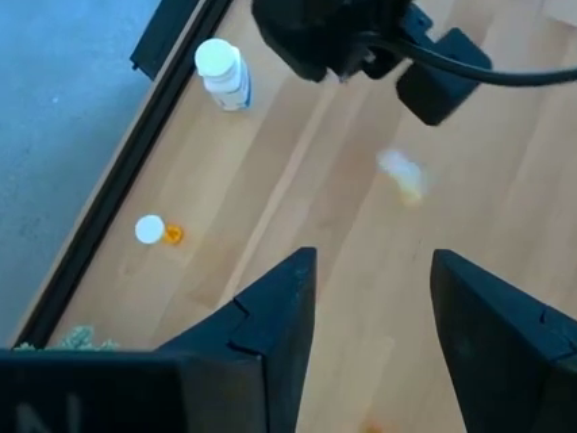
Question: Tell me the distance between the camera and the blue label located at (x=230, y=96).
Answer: Approximately 18.0 inches.

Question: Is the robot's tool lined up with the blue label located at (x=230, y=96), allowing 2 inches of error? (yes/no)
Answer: No.

